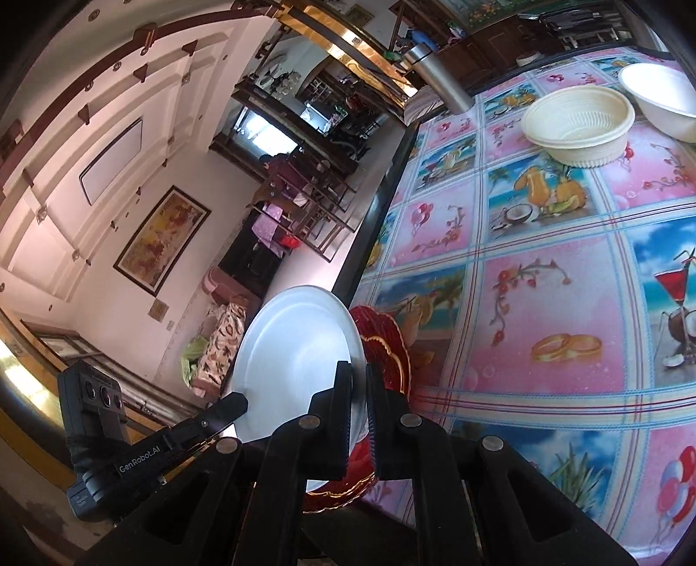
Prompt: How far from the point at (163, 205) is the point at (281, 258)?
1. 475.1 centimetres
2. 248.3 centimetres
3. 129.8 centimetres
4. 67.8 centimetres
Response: 2

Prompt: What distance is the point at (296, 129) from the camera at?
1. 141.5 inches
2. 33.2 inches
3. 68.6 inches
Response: 1

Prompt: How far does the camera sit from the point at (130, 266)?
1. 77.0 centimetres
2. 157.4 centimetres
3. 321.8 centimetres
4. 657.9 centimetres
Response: 3

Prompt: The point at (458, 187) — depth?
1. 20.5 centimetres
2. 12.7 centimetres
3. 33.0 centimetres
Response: 3

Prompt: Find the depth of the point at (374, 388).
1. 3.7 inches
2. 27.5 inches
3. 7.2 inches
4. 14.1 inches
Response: 1

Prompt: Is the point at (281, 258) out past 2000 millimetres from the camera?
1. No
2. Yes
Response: 2

